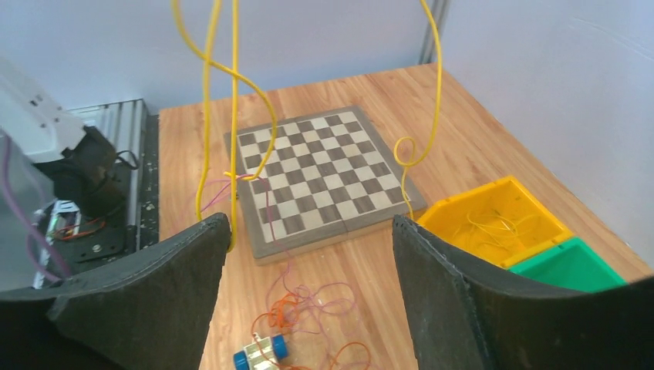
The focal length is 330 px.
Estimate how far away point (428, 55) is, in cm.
89.1
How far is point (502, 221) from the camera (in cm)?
54.3
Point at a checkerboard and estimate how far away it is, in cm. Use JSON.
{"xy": [332, 171], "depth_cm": 58.5}
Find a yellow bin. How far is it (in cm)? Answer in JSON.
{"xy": [491, 220], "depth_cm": 54.6}
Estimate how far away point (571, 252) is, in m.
0.436
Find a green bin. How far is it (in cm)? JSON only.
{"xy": [568, 267], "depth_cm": 45.2}
